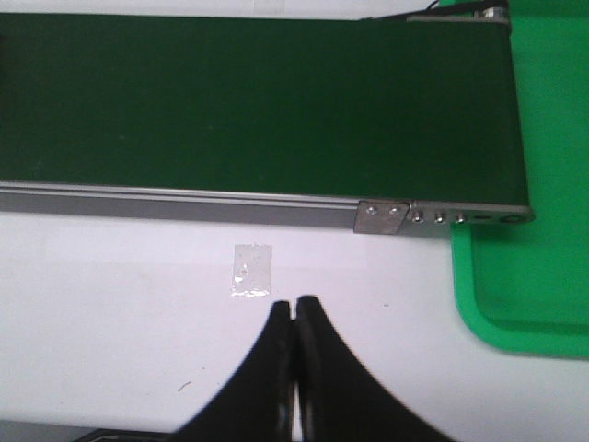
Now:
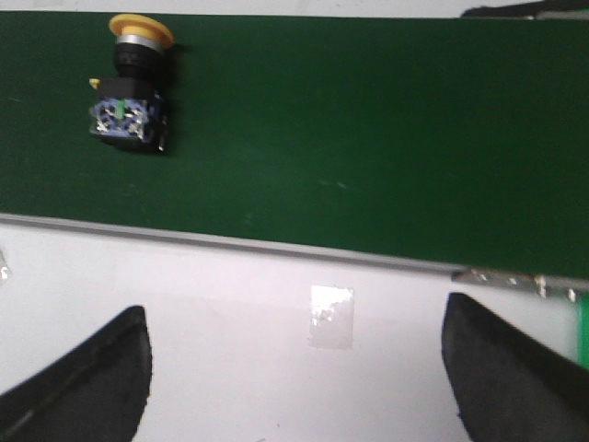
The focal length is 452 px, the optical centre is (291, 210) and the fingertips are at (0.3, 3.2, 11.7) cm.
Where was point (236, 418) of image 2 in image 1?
[164, 366]
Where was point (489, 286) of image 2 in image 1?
[384, 235]
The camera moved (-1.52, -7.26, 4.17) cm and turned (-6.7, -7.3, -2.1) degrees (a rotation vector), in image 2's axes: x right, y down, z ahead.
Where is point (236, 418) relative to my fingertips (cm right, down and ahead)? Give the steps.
In image 1: (164, 366)
Lens distortion: small
Without the rotation = (164, 366) rotated by (6.7, 7.3, 2.1) degrees = (223, 302)
Shift in y = 302 - 418 = -116 px
Pixels from centre = 302 - 210 = 92 px
Depth = (focal length * move down - pixels from centre * move ahead) / shift = (452 * (-7.26) - 92 * 4.17) / (-116) = (-3281.52 - 383.64) / (-116) = -3665.16 / (-116) = 31.6 cm
Right of the camera = (x - centre x) * depth / focal length = (236 - 291) * 31.6 / 452 = -3.8 cm
Down from the camera = (y - centre y) * depth / focal length = (418 - 210) * 31.6 / 452 = 14.5 cm
Offset = (right, down, depth) - fingertips = (-3.8, 14.5, 31.6) - (0.3, 3.2, 11.7) = (-4.1, 11.3, 19.9) cm
Would the fingertips close on that exact spot? no
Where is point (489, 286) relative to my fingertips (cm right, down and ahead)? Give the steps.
In image 1: (384, 235)
Lens distortion: small
Without the rotation = (384, 235) rotated by (6.7, 7.3, 2.1) degrees = (446, 187)
Shift in y = 187 - 286 = -99 px
Pixels from centre = 187 - 210 = -23 px
Depth = (focal length * move down - pixels from centre * move ahead) / shift = (452 * (-7.26) - (-23) * 4.17) / (-99) = (-3281.52 - (-95.91)) / (-99) = -3185.61 / (-99) = 32.2 cm
Right of the camera ≈ 13.9 cm
Down from the camera ≈ 5.4 cm
Offset = (right, down, depth) - fingertips = (13.9, 5.4, 32.2) - (0.3, 3.2, 11.7) = (13.6, 2.2, 20.5) cm
Would the fingertips close on that exact spot? no
